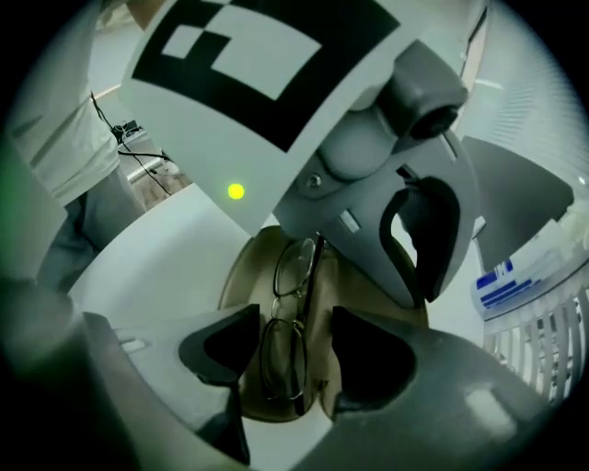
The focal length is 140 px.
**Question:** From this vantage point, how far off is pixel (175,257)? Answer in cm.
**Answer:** Depth: 15.2cm.

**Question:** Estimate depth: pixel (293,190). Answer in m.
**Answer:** Estimated at 0.080m.

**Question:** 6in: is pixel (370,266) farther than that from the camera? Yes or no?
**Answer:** No

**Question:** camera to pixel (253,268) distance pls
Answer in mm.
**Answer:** Depth: 101mm.

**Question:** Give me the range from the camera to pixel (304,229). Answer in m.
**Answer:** It's roughly 0.091m from the lens.

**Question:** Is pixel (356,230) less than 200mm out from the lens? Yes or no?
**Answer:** Yes

